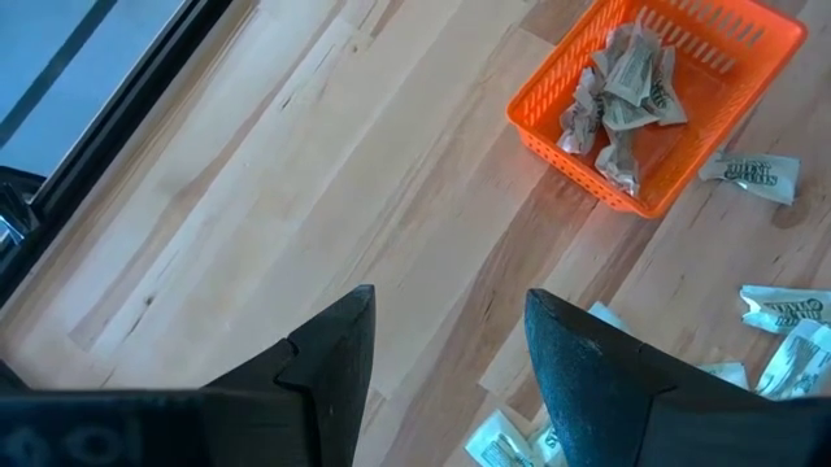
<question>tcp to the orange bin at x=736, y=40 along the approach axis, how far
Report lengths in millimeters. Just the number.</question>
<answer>211</answer>
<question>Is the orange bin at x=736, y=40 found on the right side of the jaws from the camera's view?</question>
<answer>Yes</answer>
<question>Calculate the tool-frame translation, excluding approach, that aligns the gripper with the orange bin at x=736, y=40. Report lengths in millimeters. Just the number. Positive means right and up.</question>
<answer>(203, 84)</answer>
